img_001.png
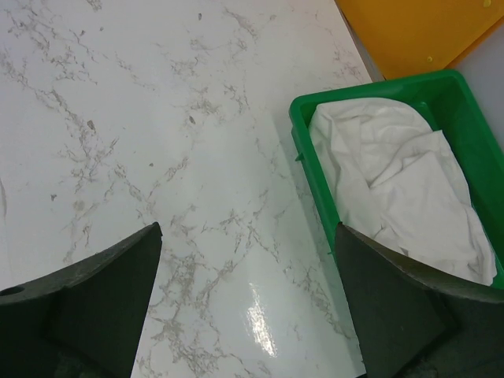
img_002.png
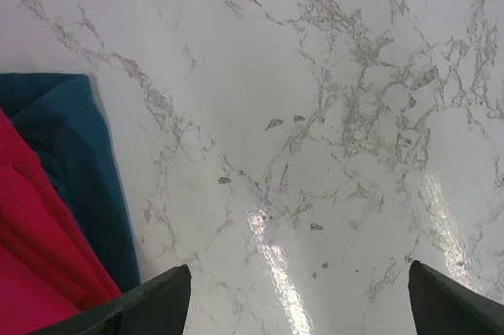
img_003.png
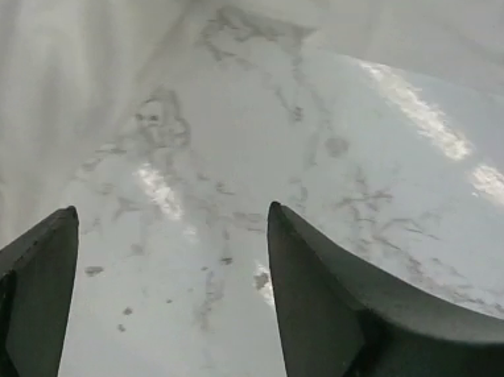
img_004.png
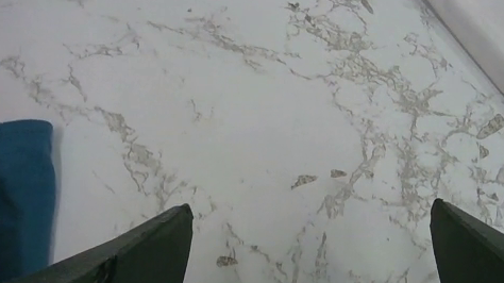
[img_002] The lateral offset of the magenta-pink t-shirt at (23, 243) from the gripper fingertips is 7.0in to the left.
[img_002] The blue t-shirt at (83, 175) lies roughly 9.6in from the fingertips.
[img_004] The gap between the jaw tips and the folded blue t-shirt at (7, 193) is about 6.7in.
